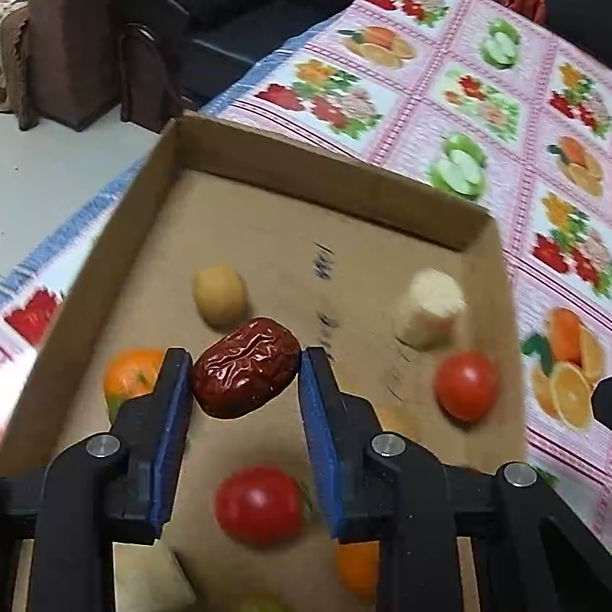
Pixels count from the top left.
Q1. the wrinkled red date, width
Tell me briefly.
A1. 0.8 inches or so.

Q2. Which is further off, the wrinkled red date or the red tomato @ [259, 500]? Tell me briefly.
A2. My answer is the red tomato.

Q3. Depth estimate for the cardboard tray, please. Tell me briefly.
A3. Approximately 10.1 inches.

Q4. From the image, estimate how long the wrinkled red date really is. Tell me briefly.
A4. Probably 1.2 inches.

